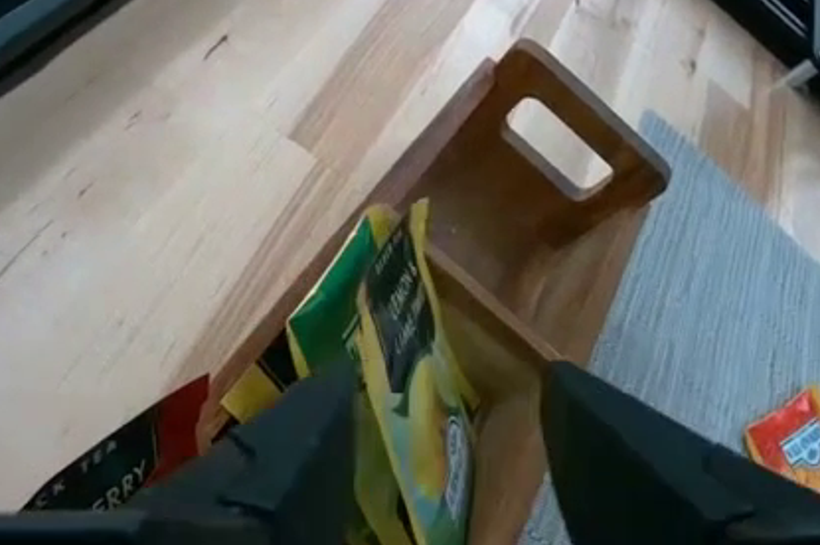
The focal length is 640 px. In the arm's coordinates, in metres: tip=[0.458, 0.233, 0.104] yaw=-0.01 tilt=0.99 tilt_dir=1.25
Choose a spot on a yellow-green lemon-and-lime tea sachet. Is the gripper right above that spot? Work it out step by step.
Yellow-green lemon-and-lime tea sachet: at (411, 384)
Going straight down, the gripper lands at: (394, 442)
Error right in the picture ~ 0.005 m
Error up in the picture ~ 0.014 m
Picture right, in the arm's axes = (cos(yaw), sin(yaw)) = (cos(-0.01), sin(-0.01)) = (1.000, -0.010)
Picture up, in the arm's axes = (-sin(yaw), cos(yaw)) = (0.010, 1.000)
Move = error right * picture right + error up * picture up = 0.005 * (1.000, -0.010) + 0.014 * (0.010, 1.000) = (0.005, 0.014) m
Target = tip + move = (0.458, 0.233) + (0.005, 0.014) = (0.463, 0.247) m
Length of the move = sqrt(0.005**2 + 0.014**2) = 0.015 m
Lined up (within 0.02 m)? 0.015 < 0.02, so yes
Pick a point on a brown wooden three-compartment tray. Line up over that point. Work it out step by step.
Brown wooden three-compartment tray: at (562, 265)
Going straight down, the gripper lands at: (394, 442)
Error right in the picture ~ 0.077 m
Error up in the picture ~ 0.084 m
Picture right, in the arm's axes = (cos(yaw), sin(yaw)) = (cos(-0.01), sin(-0.01)) = (1.000, -0.010)
Picture up, in the arm's axes = (-sin(yaw), cos(yaw)) = (0.010, 1.000)
Move = error right * picture right + error up * picture up = 0.077 * (1.000, -0.010) + 0.084 * (0.010, 1.000) = (0.078, 0.083) m
Target = tip + move = (0.458, 0.233) + (0.078, 0.083) = (0.536, 0.316) m
Length of the move = sqrt(0.078**2 + 0.083**2) = 0.114 m
Lined up before moving (within 0.02 m)? 0.114 >= 0.02, so no
